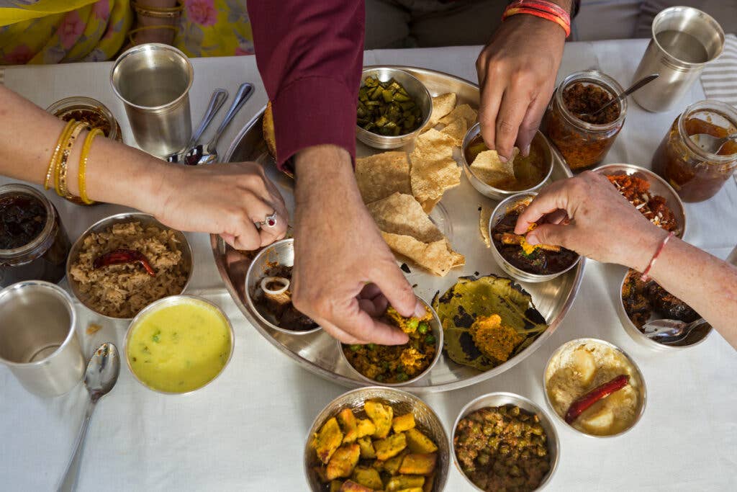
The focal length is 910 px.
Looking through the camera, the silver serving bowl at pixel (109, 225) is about 86.1 centimetres away.
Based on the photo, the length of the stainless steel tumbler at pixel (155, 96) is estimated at 11.0 centimetres.
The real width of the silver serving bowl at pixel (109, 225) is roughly 11.6 centimetres.
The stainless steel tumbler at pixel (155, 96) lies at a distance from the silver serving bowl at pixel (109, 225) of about 14.5 centimetres.
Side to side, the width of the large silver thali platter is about 36.5 centimetres.
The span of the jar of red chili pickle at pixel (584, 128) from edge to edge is 7.8 centimetres.
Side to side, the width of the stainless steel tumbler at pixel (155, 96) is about 6.9 centimetres.
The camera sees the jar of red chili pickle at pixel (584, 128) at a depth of 90.5 centimetres.
